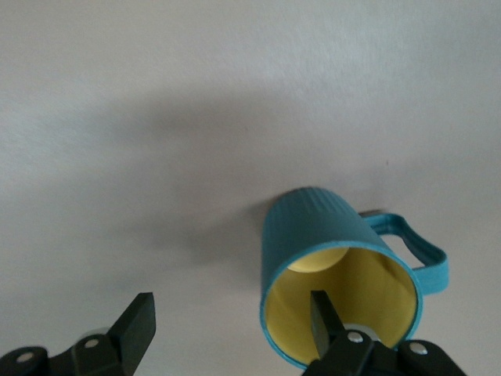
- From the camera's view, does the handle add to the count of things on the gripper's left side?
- No.
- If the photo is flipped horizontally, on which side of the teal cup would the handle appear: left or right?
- Left.
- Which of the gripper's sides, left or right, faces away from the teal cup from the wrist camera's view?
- Left.
